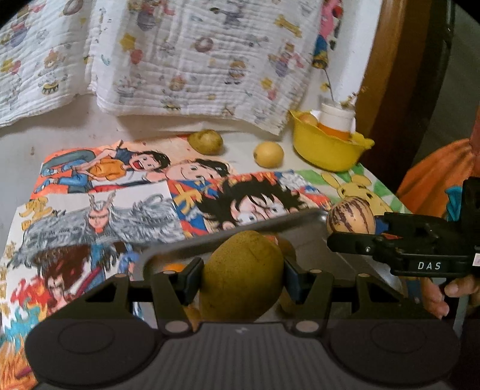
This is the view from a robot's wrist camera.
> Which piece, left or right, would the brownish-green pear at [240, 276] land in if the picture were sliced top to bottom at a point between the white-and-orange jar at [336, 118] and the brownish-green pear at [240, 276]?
left
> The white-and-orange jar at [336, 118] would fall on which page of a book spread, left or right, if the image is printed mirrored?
left
